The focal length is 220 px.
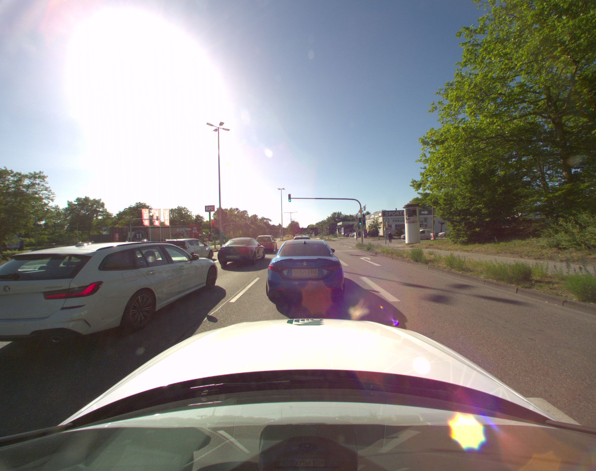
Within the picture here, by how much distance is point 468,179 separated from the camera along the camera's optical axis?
14.0 metres

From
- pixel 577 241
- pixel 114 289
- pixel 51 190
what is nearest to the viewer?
pixel 114 289

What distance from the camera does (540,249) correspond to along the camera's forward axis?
1005 cm

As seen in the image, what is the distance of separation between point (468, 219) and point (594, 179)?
17.7ft

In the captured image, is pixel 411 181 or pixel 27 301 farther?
pixel 411 181

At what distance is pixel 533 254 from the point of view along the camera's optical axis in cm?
969

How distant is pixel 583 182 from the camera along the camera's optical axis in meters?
10.4

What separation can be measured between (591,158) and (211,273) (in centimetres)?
1686

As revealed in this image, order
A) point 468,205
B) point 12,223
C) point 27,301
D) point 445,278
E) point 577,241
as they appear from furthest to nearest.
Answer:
point 12,223, point 468,205, point 577,241, point 445,278, point 27,301

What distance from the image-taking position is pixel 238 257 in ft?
35.8

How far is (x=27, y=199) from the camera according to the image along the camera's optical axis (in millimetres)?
20203

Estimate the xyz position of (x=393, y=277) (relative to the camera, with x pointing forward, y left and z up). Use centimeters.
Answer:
(782, -320, -151)

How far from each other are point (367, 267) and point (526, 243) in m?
8.37

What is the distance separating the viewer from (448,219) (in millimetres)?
15791

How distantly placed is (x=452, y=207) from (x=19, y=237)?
25976mm

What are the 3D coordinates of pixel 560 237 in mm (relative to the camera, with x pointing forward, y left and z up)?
(9349, -10808, -128)

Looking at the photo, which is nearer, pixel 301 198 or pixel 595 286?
pixel 595 286

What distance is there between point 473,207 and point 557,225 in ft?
13.0

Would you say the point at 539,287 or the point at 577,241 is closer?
the point at 539,287

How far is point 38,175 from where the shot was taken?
21485mm

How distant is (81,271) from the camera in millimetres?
2986

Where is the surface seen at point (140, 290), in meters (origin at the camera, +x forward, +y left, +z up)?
(3.75, 2.72, -0.93)

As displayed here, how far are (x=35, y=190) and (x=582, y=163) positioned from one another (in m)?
40.8
